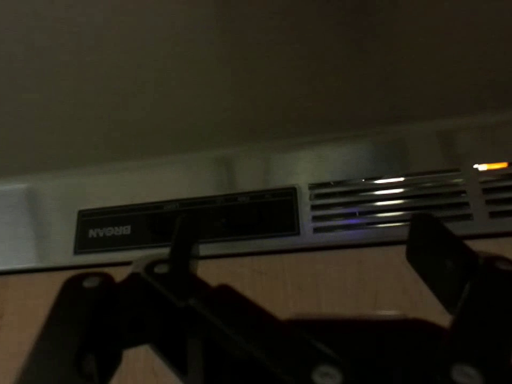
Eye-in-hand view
**Question:** The slotted vent near 369,203 width?
**Answer:** approx. 27 mm

**Question:** How long does the slotted vent near 369,203 measure from end to end?
**Answer:** approx. 80 mm

**Question:** How far away from the viewer does the slotted vent near 369,203 sit?
**Answer:** approx. 215 mm

